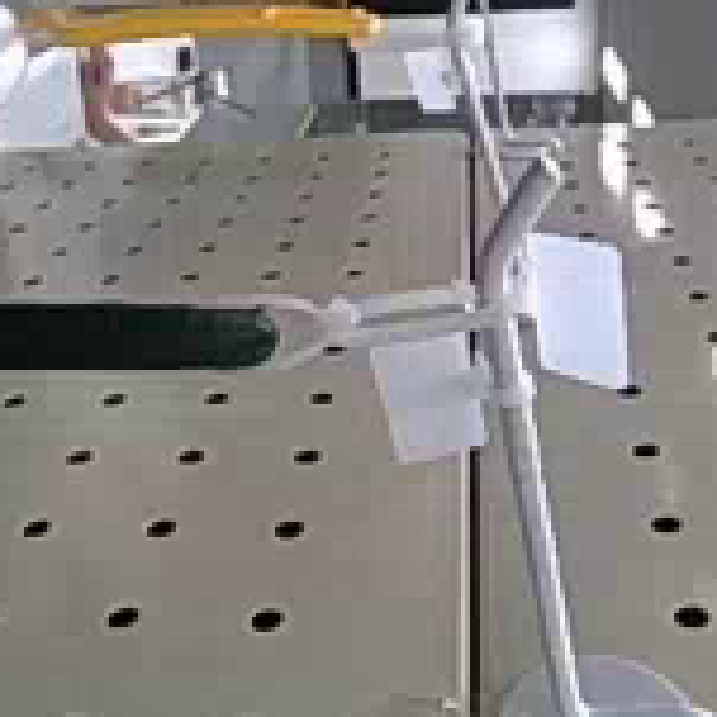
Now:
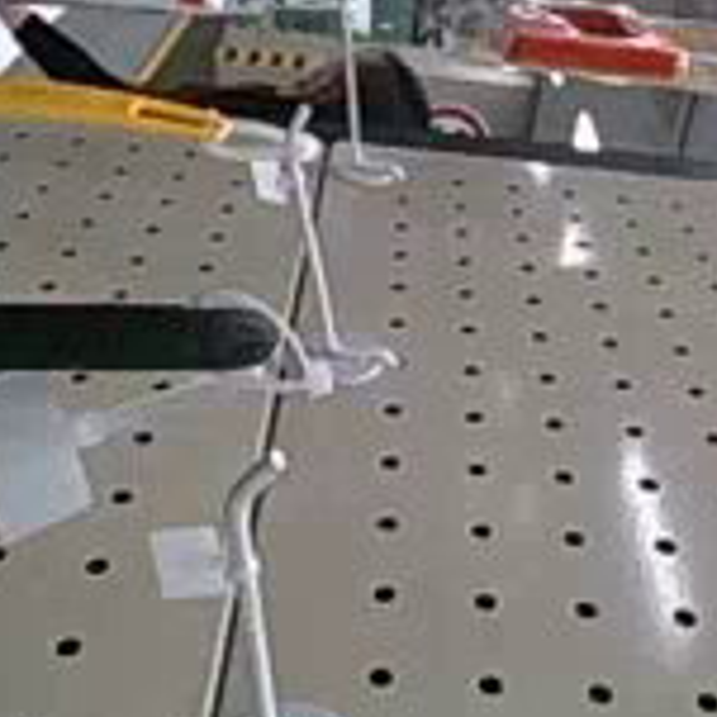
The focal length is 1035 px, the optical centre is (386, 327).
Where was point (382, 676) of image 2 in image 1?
[692, 615]
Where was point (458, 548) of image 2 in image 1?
out of view
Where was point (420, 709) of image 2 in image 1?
out of view
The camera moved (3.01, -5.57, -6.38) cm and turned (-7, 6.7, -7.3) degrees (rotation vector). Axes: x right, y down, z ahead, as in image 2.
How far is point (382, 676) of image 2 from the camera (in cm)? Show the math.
Match in image 1: (692, 615)
Lens distortion: small
With the camera's turn undone = (692, 615) rotated by (7, -6.7, 7.3) degrees = (529, 504)
Parallax in y = 504 − 676 = -172 px
Pixels from centre = 504 − 327 = 177 px
Depth = (focal length × move down − pixels from centre × move ahead) / parallax = (1035 × (-5.57) − 177 × (-6.38)) / (-172) = (-5764.95 − (-1129.26)) / (-172) = -4635.69 / (-172) = 27.0 cm
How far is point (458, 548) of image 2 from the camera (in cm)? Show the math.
Match in image 1: out of view, so can't triangulate
Depth ≈ 31.2 cm
